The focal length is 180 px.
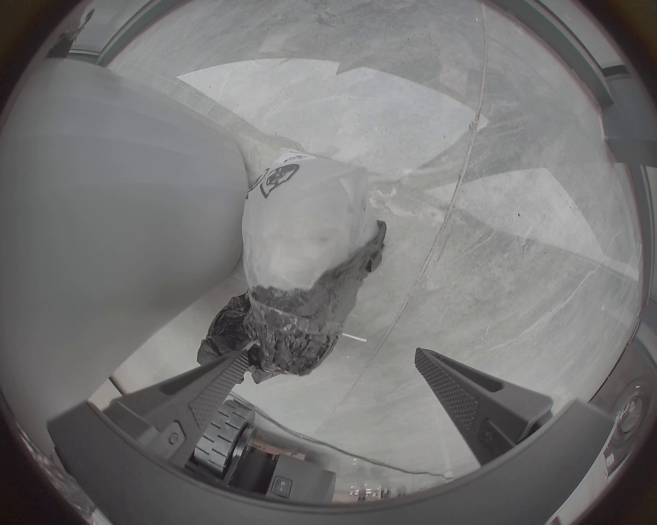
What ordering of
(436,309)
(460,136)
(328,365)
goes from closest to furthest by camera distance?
1. (460,136)
2. (436,309)
3. (328,365)

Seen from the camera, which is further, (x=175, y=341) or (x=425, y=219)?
(x=175, y=341)

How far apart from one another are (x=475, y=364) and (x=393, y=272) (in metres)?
0.185

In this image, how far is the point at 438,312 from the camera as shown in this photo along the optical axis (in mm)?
156

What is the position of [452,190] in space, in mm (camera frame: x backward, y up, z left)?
(-119, 60, -102)

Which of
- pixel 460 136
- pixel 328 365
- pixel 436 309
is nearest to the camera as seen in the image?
pixel 460 136

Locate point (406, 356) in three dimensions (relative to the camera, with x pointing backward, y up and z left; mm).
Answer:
(-183, -107, -93)

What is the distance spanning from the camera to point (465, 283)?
0.140 meters

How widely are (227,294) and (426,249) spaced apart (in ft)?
0.720

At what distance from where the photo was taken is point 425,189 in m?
0.124

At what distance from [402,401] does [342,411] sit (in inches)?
3.81

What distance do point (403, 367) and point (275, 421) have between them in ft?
0.928

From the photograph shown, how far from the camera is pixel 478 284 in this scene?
138mm

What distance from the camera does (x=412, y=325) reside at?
0.544 feet

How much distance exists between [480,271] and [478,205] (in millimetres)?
61

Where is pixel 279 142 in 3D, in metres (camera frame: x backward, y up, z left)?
(-0.131, 0.103, 0.040)

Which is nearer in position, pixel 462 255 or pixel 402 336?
pixel 462 255

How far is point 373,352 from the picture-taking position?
0.189m

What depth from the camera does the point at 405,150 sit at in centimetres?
11.7

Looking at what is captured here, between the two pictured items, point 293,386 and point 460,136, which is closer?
point 460,136

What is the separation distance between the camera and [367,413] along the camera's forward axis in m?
0.230

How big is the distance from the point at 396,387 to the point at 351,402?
7.2 centimetres

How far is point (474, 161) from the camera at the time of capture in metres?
0.106
